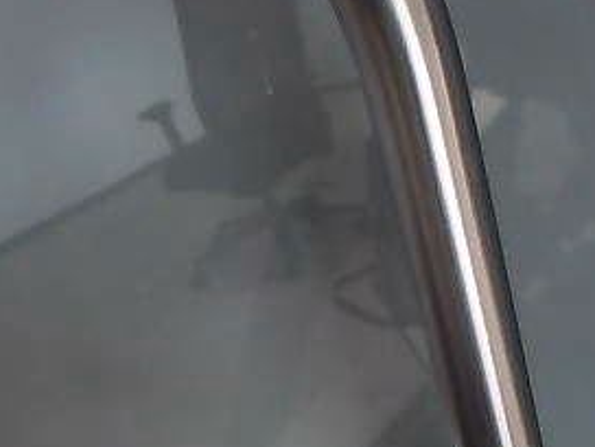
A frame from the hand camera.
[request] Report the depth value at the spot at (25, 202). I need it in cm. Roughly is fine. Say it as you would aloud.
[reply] forty-two centimetres
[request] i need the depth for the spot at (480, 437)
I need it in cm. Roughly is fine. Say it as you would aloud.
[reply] twenty-six centimetres
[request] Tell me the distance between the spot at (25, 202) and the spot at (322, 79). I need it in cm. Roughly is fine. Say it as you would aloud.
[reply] sixteen centimetres
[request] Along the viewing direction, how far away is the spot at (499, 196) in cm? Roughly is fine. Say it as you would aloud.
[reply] thirty centimetres
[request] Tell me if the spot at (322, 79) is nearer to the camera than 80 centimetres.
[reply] yes
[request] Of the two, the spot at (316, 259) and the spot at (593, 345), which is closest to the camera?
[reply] the spot at (593, 345)
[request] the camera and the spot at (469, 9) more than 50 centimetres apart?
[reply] no
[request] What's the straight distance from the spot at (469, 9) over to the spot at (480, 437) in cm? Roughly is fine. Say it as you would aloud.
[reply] twelve centimetres
